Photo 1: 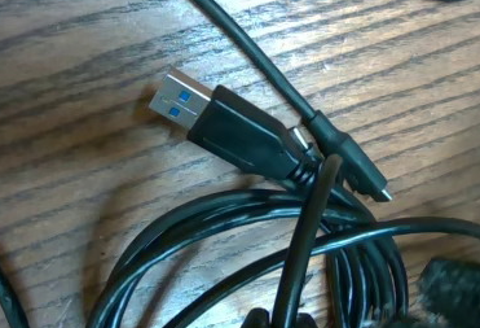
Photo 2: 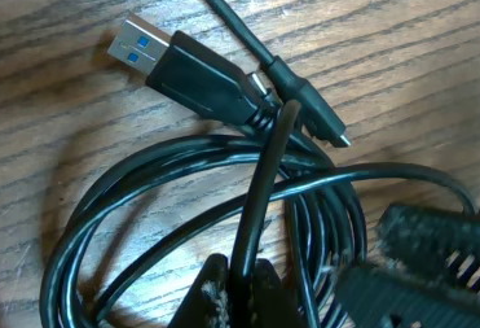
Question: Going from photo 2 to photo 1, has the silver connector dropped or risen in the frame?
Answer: dropped

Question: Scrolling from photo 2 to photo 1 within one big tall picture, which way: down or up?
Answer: up

